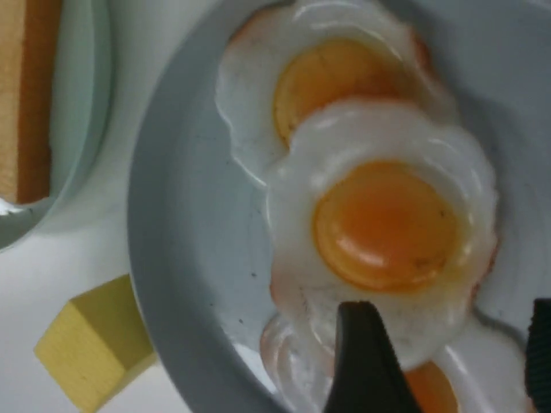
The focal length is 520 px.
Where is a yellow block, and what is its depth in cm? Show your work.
Location: (96, 343)
Edges: (53, 378), (138, 311)
Size in the image = sqrt((138 - 53)^2 + (378 - 311)^2) = 108 px
Real size: about 4.3 cm
Depth = focal length * real size / size in the image = 520 * 4.3 / 108 = 20.7 cm
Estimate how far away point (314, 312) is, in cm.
17.4
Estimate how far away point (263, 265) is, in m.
0.19
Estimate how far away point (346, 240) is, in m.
0.16
